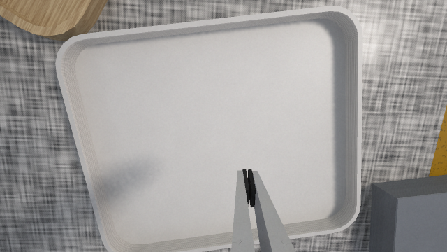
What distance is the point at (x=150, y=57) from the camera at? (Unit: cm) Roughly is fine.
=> 18 cm
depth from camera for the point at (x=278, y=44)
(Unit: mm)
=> 188 mm
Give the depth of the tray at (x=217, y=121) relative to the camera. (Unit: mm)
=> 199 mm
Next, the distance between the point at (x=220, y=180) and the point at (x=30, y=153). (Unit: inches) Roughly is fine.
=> 8 in
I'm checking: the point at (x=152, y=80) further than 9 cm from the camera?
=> yes
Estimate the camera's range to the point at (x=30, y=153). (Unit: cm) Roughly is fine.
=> 20 cm
